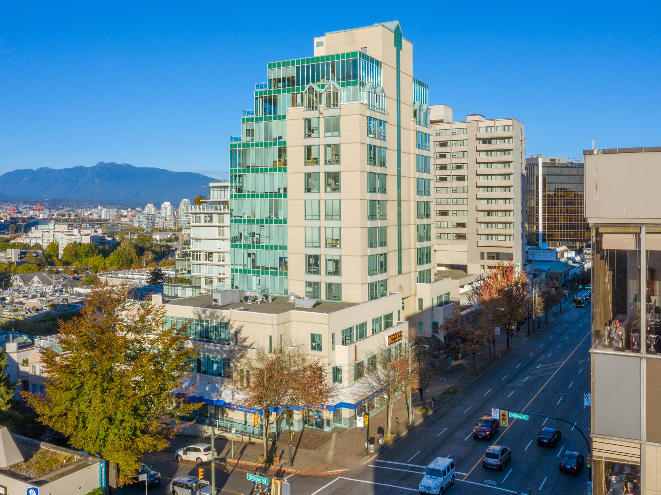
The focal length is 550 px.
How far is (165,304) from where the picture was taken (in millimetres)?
53866

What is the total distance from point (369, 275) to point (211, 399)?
771 inches

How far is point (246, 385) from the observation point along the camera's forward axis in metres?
46.7

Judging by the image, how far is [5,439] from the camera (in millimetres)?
33718

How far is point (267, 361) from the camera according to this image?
1882 inches

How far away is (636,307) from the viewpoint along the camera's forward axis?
15.5m

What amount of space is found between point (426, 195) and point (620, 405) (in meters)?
55.9

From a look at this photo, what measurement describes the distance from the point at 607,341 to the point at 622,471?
11.7 feet

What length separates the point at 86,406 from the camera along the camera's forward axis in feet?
115

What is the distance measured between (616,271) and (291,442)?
1428 inches

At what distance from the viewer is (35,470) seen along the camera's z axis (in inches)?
1321

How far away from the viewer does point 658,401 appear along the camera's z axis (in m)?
14.0

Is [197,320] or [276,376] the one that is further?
[197,320]

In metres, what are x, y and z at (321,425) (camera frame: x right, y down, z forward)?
(-0.80, 16.32, 50.48)

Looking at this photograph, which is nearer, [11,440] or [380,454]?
[11,440]

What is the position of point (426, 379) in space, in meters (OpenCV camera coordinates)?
(9.93, 13.72, 57.27)

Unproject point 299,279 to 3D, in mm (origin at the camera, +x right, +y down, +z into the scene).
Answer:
(-3337, 3430, 59040)

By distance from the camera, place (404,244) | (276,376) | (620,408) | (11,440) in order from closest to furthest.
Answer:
(620,408)
(11,440)
(276,376)
(404,244)

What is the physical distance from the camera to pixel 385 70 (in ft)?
202

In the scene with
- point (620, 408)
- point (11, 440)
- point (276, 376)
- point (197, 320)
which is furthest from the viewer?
point (197, 320)

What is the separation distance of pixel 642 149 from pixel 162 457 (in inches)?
1737

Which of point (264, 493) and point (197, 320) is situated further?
point (197, 320)

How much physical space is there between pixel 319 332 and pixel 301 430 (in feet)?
30.5
